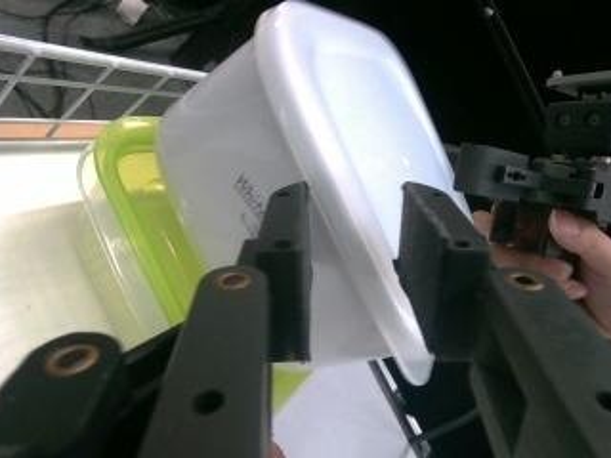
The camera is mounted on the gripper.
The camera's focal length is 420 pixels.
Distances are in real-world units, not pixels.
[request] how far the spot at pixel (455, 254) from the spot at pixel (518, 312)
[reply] 1.6 cm
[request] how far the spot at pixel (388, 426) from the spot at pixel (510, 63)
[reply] 91.5 cm
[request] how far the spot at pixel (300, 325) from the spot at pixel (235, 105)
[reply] 8.4 cm
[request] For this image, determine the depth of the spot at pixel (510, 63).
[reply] 102.1 cm
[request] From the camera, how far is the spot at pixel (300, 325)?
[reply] 8.3 cm
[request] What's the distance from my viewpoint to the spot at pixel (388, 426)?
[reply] 61.6 cm
